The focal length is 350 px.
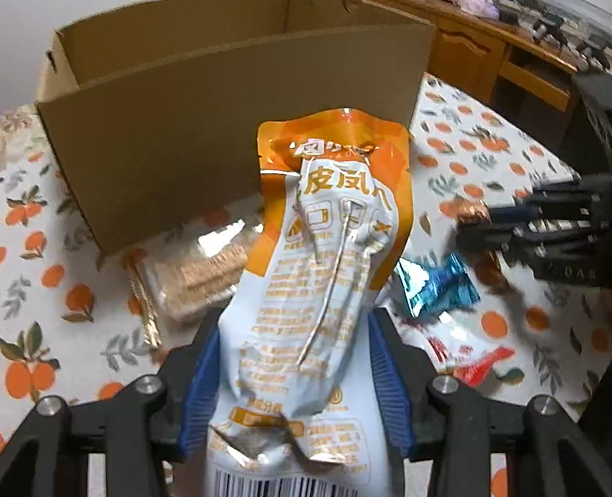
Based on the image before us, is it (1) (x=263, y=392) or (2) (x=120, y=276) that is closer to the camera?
(1) (x=263, y=392)

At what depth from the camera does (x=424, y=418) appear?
7.2cm

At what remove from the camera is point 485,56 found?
113.0cm

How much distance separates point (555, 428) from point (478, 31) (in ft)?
4.989

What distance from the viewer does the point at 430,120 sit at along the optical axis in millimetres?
375

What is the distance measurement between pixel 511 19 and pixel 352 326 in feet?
5.829

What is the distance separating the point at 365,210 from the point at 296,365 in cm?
5.5

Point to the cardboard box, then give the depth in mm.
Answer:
(224,121), 205 mm

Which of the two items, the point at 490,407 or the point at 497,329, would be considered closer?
the point at 490,407

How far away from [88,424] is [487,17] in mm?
1730

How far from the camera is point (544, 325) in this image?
0.203 m

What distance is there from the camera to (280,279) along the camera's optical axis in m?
0.111

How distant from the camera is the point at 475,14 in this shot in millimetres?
1137

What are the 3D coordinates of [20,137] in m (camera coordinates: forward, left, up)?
(0.792, 0.904, 0.336)

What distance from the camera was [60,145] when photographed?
149 millimetres

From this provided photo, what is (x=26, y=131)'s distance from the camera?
815 millimetres

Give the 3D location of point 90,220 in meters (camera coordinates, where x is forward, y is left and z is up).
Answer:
(0.193, 0.138, 0.016)

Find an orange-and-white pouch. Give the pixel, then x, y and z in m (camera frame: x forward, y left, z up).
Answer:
[321, 305], at (0.099, -0.004, -0.016)

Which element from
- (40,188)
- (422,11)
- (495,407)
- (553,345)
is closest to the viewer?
(495,407)
